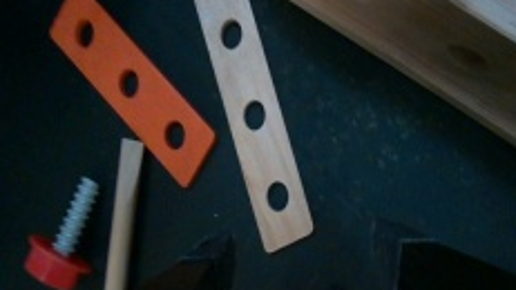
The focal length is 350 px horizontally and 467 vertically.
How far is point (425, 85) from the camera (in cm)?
17.7
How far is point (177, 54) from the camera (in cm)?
19.9
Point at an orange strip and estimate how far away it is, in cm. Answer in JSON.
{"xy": [144, 99], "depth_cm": 19.7}
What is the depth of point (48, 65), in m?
0.21
